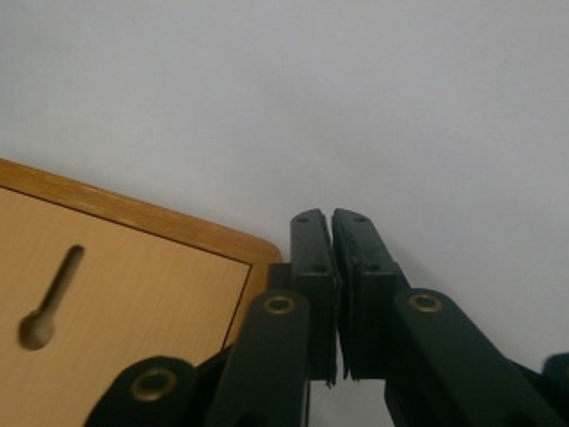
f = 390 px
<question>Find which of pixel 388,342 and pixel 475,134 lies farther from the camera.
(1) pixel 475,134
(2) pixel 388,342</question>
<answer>1</answer>
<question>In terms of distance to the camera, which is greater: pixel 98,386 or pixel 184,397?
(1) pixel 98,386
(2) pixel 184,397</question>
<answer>1</answer>
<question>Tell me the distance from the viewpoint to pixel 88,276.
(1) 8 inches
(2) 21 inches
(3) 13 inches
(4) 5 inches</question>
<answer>4</answer>
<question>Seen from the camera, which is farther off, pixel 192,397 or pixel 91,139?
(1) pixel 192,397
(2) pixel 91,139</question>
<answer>2</answer>
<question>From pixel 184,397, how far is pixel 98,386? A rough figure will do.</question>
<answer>3 inches</answer>
